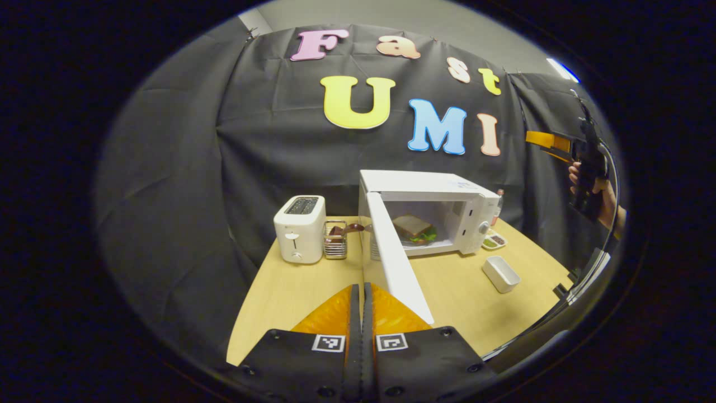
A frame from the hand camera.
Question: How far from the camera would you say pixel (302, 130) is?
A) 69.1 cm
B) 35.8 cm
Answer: A

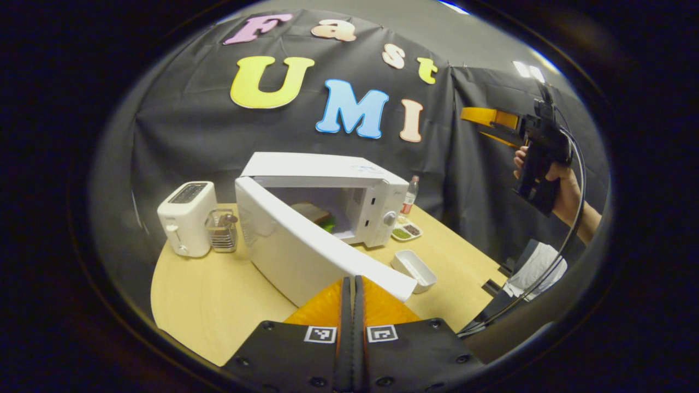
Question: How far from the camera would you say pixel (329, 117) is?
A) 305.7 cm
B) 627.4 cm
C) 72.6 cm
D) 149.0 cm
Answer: C

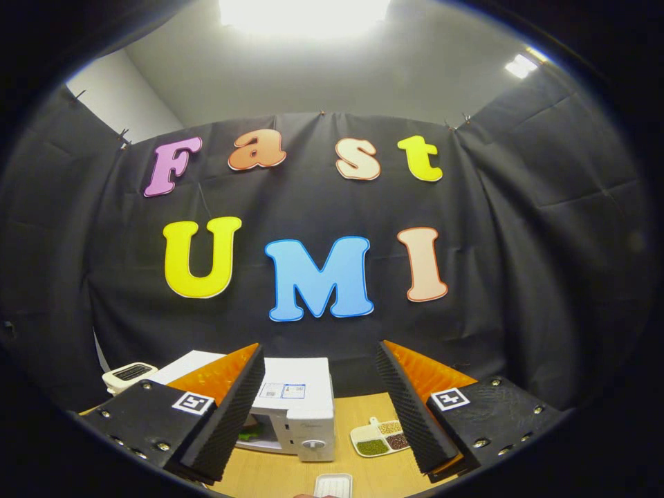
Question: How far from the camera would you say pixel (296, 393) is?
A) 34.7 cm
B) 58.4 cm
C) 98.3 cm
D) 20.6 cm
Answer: A

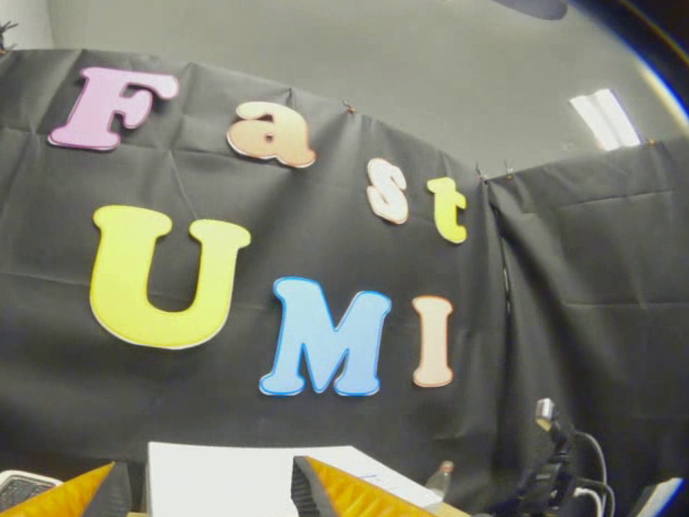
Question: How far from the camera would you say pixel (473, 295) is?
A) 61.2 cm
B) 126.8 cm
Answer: B

